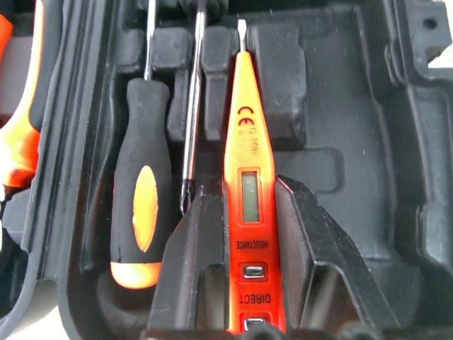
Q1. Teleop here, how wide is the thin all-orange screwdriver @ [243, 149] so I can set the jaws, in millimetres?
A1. about 17 mm

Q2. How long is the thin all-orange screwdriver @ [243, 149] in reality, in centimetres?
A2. about 10.0 cm

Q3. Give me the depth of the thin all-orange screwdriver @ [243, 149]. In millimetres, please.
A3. about 96 mm

